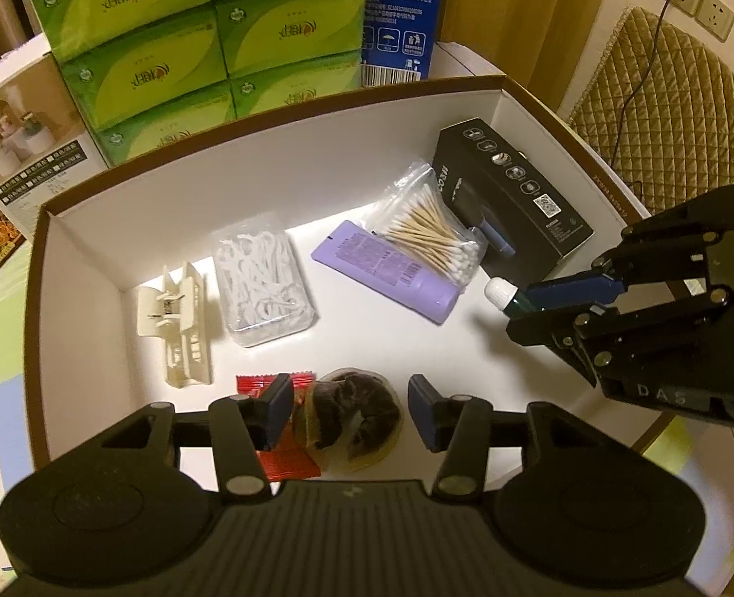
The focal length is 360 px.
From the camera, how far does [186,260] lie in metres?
0.236

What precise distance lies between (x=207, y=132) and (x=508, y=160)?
0.200 metres

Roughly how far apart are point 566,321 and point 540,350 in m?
0.119

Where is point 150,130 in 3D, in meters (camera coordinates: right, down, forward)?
(-0.196, -0.154, 0.262)

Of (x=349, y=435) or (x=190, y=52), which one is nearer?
(x=349, y=435)

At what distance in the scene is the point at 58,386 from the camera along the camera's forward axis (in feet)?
0.422

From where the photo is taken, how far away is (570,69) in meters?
0.692

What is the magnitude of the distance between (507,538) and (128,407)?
0.787ft

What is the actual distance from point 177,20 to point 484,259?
31.0 cm

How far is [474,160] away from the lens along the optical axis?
0.231 metres

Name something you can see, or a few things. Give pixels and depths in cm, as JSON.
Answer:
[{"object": "red packet", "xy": [287, 452], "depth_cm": 19.1}, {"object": "bagged brown hair scrunchie", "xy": [359, 417], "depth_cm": 19.8}, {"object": "black carton", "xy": [509, 193], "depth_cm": 21.8}, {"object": "purple tube", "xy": [387, 267], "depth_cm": 25.7}]

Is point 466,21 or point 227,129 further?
point 466,21

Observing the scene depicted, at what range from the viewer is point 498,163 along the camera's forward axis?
9.02 inches

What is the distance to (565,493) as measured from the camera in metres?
0.053

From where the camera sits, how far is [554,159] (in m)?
0.222

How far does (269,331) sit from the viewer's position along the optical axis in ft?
0.783

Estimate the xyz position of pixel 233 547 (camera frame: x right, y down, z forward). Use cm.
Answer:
(-2.0, 3.9, 4.4)
